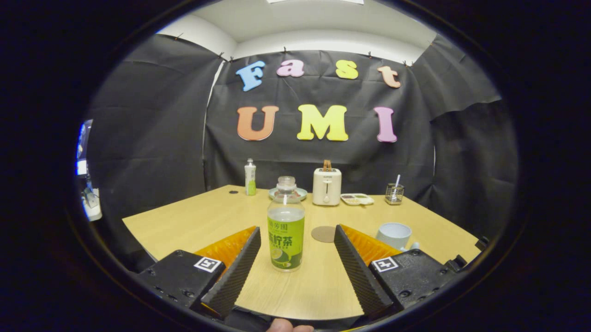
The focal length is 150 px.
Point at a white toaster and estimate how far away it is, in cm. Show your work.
Position in the image: (326, 186)
Opposite edges: (313, 186), (341, 187)
Size in the image = √((341 − 313)² + (187 − 186)²) = 28 px
Physical size ≈ 12.5 cm
Depth = focal length × physical size ÷ size in the image = 150 × 12.5 ÷ 28 = 67.0 cm
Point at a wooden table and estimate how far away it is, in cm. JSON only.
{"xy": [194, 216], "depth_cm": 39.2}
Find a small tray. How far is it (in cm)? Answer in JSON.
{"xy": [356, 198], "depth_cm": 70.4}
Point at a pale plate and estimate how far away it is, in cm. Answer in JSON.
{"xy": [301, 193], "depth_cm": 79.1}
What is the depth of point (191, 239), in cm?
26.2
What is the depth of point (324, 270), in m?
0.219
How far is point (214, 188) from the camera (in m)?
0.997
